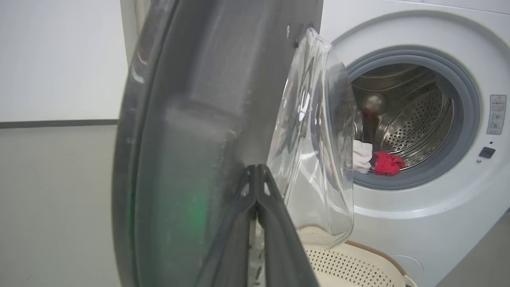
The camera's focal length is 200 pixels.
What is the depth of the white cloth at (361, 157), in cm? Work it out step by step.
True size: about 8.9 cm
Edges: (361, 172), (363, 142)
Apparent size = sqrt((363 - 361)^2 + (172 - 142)^2) = 30 px
Depth = focal length * true size / apparent size = 200 * 8.9 / 30 = 59.3 cm
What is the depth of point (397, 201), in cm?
50.9
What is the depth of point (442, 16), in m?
0.33
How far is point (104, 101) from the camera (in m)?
1.41
